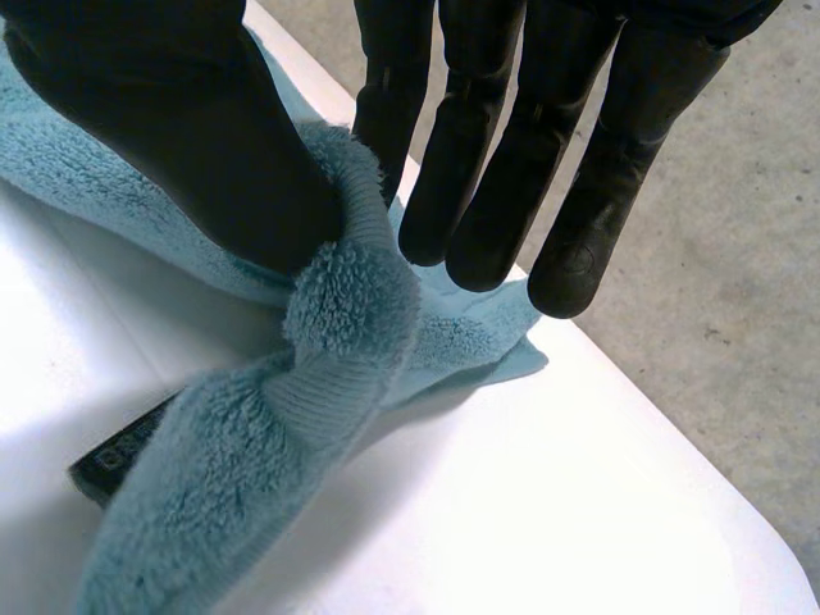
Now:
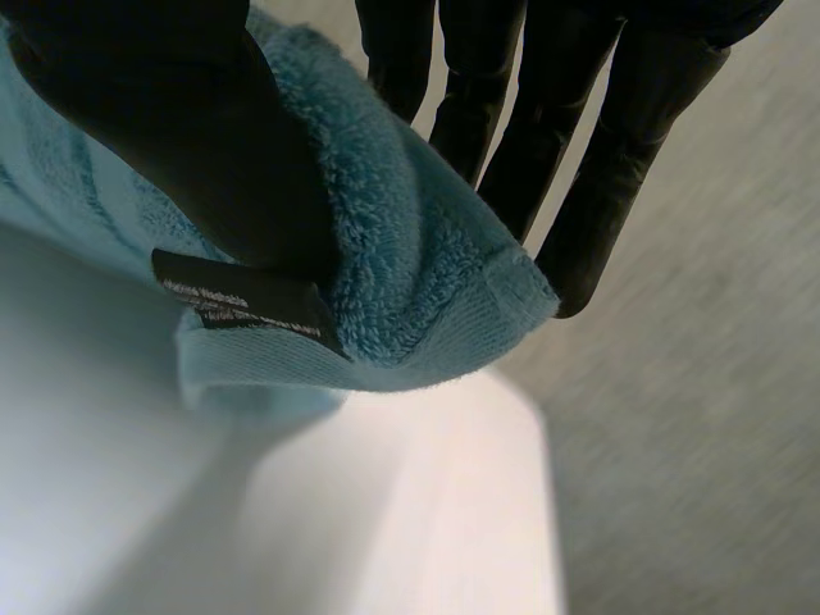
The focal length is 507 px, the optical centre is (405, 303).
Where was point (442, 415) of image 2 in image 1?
[717, 539]
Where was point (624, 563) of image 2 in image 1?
out of view
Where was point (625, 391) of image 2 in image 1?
out of view
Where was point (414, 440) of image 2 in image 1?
[704, 567]
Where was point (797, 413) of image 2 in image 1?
out of view
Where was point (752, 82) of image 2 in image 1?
out of view
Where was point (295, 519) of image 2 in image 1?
out of view
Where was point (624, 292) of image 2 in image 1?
out of view
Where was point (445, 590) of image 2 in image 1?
out of view
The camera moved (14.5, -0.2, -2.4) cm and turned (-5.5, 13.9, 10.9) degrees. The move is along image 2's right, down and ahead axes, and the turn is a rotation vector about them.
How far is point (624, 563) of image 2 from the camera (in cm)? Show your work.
Match in image 1: out of view, so can't triangulate
Depth by eye ≈ 76.7 cm
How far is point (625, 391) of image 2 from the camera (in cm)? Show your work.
Match in image 1: out of view, so can't triangulate
Depth by eye ≈ 68.2 cm
